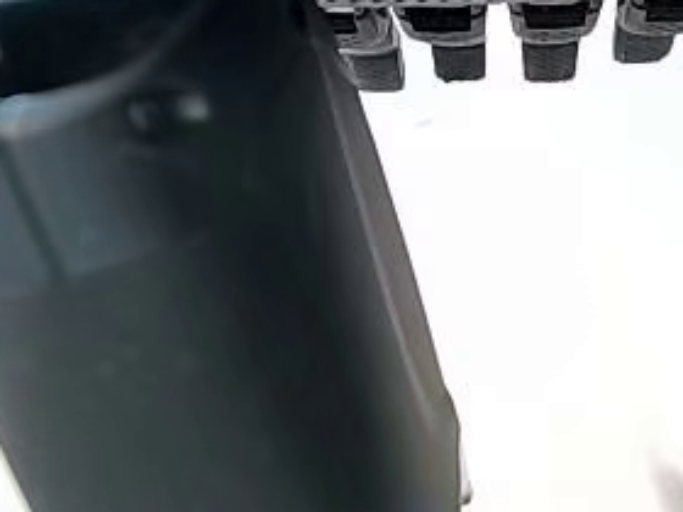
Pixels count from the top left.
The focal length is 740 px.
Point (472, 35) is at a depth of 14 cm.
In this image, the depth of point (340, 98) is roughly 6 cm.
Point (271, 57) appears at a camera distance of 5 cm.
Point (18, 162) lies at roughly 5 cm from the camera.
